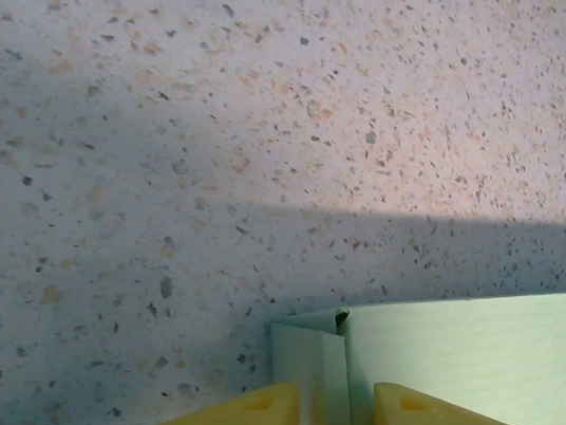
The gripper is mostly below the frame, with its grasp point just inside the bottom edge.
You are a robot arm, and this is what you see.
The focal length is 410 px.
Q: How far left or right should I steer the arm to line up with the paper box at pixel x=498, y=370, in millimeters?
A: right 46 mm
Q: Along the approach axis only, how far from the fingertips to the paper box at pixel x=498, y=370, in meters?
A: 0.02 m
